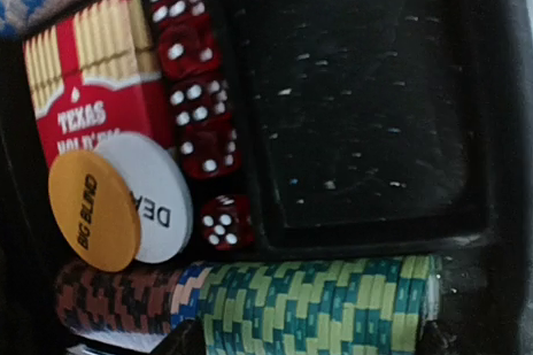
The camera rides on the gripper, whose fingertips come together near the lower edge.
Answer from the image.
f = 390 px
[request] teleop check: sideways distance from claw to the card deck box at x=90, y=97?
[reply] Just about 3.1 inches to the left.
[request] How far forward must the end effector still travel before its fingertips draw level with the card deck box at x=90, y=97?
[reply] It's 2.1 inches.
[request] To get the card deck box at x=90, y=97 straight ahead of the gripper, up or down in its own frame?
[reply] You'd move up.
